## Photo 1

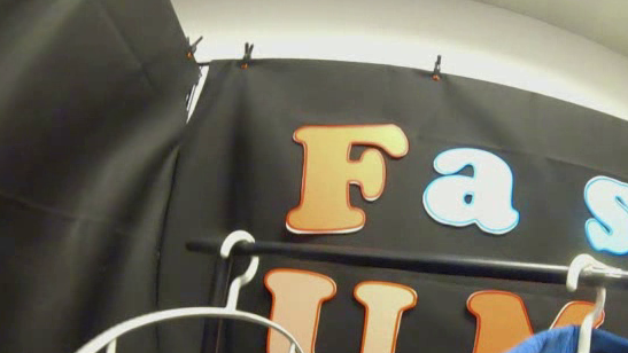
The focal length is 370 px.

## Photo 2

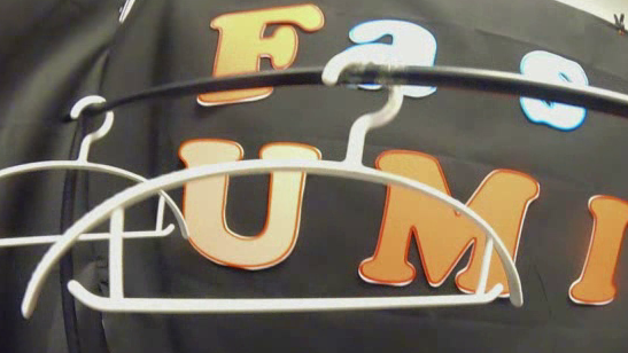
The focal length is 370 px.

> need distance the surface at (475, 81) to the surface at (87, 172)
Approximately 88.8 cm.
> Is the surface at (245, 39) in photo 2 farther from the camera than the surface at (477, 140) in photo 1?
No.
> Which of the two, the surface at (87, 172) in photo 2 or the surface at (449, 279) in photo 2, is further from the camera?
The surface at (87, 172) in photo 2.
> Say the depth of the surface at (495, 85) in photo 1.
Approximately 98.5 cm.
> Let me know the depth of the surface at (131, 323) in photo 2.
Approximately 74.5 cm.
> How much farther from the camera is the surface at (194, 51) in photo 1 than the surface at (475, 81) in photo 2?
93.6 cm.
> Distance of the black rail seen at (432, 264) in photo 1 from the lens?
Approximately 27.4 cm.
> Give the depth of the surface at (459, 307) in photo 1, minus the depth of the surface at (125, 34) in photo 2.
-17.4 cm.
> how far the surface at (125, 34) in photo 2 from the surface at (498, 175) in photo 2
Approximately 97.8 cm.
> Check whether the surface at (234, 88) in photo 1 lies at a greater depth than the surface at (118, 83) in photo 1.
Yes.
